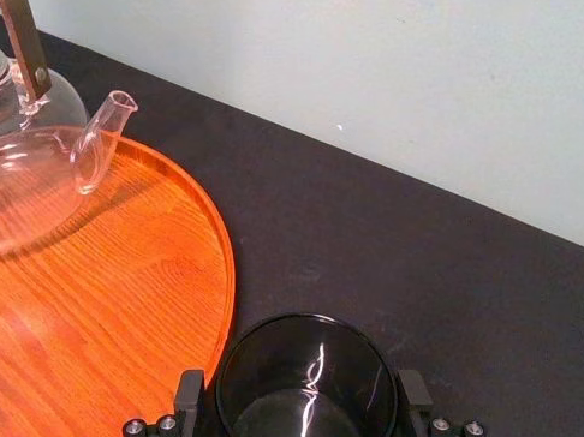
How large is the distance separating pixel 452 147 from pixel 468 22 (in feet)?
0.281

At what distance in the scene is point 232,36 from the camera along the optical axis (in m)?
0.418

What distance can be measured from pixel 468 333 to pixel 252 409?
0.132m

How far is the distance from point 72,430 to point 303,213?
0.194m

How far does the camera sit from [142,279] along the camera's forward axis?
27.1cm

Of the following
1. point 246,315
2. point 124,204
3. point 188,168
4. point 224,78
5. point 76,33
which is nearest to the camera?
point 246,315

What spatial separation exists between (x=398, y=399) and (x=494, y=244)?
0.615 ft

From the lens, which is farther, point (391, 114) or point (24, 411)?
point (391, 114)

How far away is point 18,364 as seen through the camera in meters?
0.225

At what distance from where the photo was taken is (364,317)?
26.4 cm

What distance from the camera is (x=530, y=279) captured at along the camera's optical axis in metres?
0.295

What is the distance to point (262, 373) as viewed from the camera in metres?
0.193

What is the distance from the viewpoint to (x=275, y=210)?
332 mm

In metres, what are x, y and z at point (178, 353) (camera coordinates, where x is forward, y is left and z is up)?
(0.234, 0.057, -0.068)

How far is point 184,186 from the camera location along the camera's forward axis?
0.333 metres

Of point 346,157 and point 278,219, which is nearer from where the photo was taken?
point 278,219

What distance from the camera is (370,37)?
346mm

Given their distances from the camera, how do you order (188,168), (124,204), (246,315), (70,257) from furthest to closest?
1. (188,168)
2. (124,204)
3. (70,257)
4. (246,315)

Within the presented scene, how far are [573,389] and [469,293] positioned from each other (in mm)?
73

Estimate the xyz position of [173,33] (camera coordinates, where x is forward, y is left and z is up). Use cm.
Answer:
(45.7, 11.3, 17.7)

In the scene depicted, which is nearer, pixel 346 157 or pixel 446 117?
pixel 446 117

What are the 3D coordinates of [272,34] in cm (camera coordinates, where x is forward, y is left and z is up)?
(39.3, 1.6, 15.0)

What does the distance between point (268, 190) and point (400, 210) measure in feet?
0.317
